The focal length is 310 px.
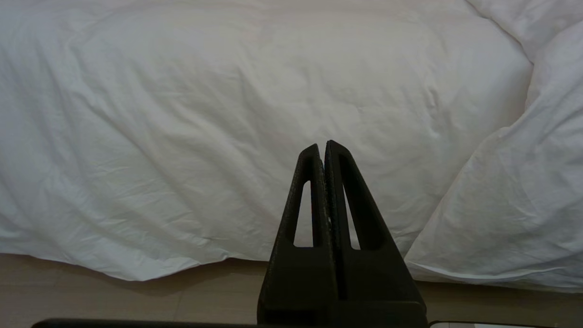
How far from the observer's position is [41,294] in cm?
79.7

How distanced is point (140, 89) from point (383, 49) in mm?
398

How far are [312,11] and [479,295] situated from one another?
77.2cm

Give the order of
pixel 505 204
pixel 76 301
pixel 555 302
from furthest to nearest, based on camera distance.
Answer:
pixel 76 301, pixel 555 302, pixel 505 204

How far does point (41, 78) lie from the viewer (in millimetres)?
502

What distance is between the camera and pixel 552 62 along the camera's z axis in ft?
1.32

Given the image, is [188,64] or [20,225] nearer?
[188,64]

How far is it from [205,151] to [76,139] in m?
0.21

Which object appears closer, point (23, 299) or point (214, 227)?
point (214, 227)

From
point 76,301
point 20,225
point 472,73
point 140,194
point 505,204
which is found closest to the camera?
point 505,204

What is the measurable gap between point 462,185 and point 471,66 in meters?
0.19

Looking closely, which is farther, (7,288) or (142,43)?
(7,288)

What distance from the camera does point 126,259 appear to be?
59.0 cm

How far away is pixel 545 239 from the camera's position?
18.69 inches

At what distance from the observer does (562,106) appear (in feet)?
1.29

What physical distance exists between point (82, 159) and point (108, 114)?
0.303 ft

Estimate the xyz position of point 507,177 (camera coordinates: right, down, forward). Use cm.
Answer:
(30.1, 1.9, 42.8)

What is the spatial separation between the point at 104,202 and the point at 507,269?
0.70 meters

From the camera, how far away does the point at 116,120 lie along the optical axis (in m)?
0.51

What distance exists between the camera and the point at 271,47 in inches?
20.42

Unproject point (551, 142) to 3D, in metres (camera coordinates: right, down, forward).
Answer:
(0.356, -0.029, 0.418)

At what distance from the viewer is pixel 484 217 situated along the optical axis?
46.6 cm

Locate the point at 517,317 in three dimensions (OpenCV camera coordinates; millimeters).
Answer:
(531, 361, 717)
